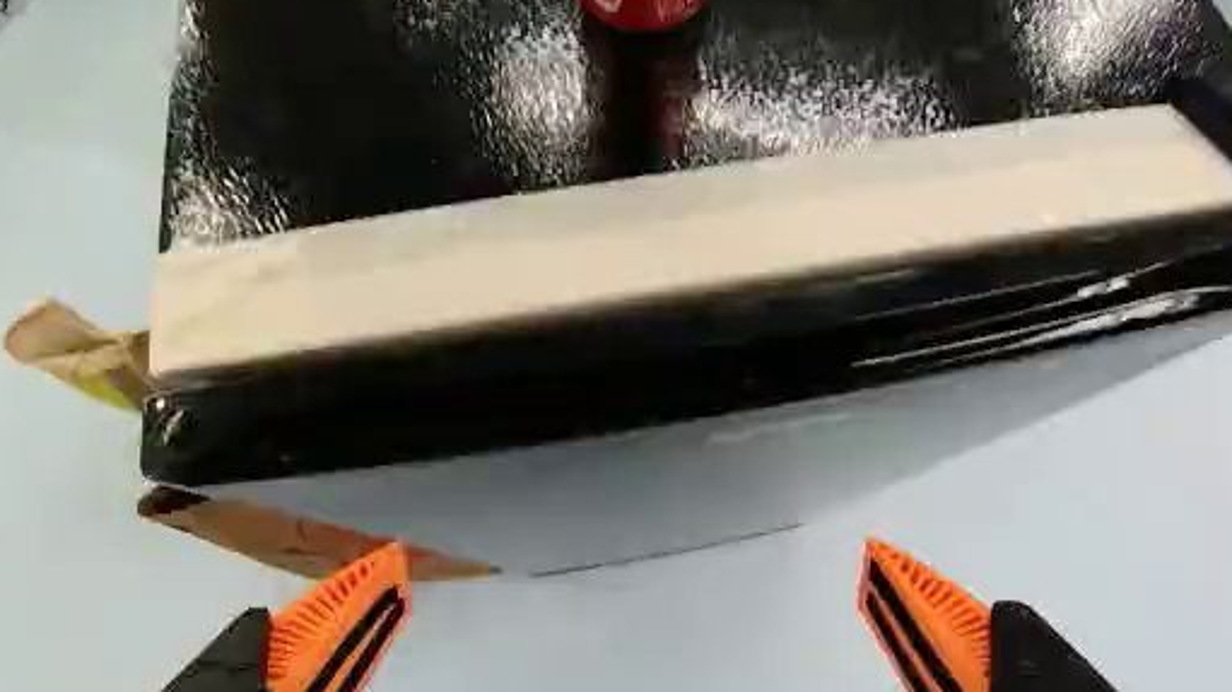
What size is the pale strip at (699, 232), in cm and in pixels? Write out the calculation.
Actual span ~ 42.6 cm
Endpoints: (152, 317), (1219, 153)
Apparent span = sqrt((1219 - 152)**2 + (317 - 153)**2) = 1080 px
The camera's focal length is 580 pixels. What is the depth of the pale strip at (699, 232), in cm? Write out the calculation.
Depth = focal length * actual span / apparent span = 580 * 42.6 / 1080 = 22.9 cm
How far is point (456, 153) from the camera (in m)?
0.231
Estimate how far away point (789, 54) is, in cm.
24.6
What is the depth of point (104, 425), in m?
1.029
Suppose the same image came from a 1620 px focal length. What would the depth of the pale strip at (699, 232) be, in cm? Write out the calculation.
Depth = focal length * actual span / apparent span = 1620 * 42.6 / 1080 = 63.9 cm
